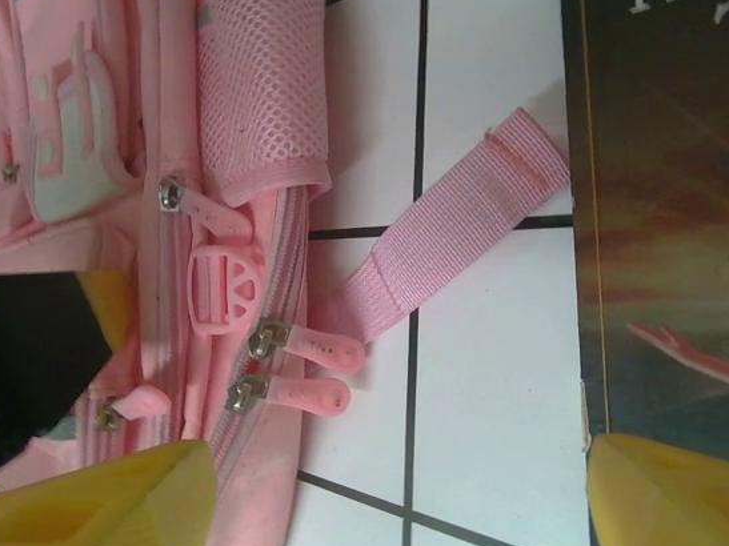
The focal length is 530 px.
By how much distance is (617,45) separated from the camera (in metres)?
0.137

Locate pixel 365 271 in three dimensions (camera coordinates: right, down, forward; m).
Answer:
(0.001, -0.001, 0.202)

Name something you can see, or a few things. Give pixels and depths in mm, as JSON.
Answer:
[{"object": "loose pink strap", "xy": [456, 232], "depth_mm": 177}]

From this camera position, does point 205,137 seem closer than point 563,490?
No

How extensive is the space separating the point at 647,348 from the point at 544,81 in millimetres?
85

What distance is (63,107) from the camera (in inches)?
10.34

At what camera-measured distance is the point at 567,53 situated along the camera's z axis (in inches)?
5.80

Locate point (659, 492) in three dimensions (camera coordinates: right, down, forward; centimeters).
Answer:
(3.9, 2.9, 6.7)

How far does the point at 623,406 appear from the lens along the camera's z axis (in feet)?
0.436

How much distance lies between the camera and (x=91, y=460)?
21.8 centimetres

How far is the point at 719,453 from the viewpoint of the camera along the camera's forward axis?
118mm

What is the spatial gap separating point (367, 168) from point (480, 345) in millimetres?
82

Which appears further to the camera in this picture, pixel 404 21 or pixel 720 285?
pixel 404 21

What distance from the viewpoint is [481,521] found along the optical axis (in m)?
0.166

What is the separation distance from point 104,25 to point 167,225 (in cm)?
9.7

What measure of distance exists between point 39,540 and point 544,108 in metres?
0.157

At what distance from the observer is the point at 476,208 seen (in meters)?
0.172

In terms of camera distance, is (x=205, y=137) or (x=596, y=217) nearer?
(x=596, y=217)
